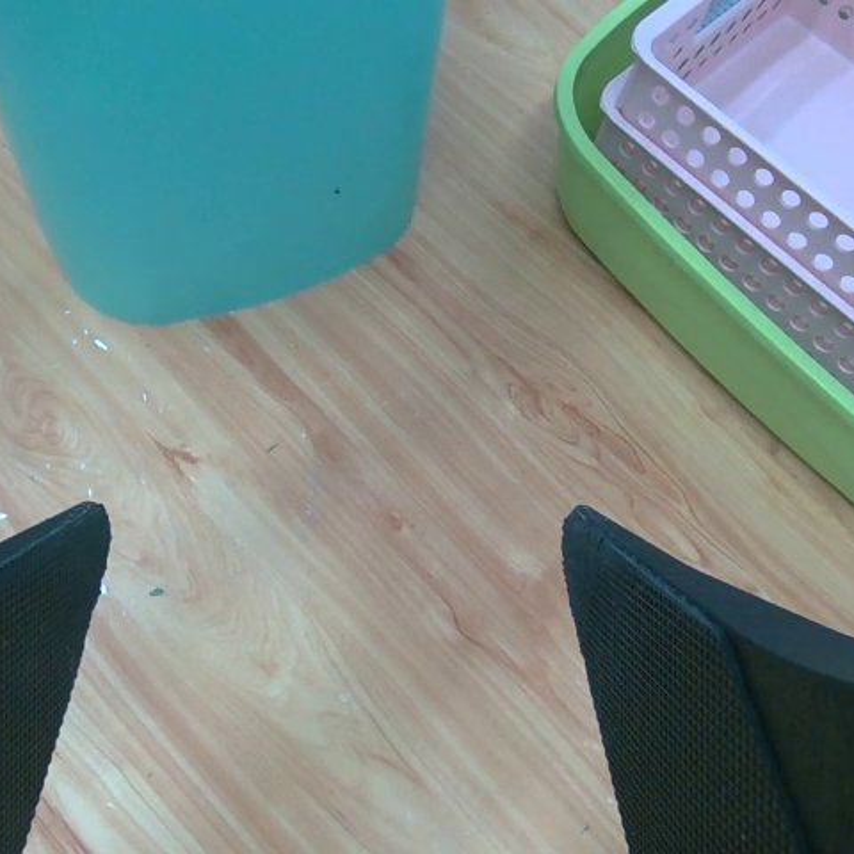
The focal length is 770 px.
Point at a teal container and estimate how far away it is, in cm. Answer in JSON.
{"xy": [216, 120], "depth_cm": 29.6}
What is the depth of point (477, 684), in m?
0.351
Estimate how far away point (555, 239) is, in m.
0.445
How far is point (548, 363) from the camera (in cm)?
41.5
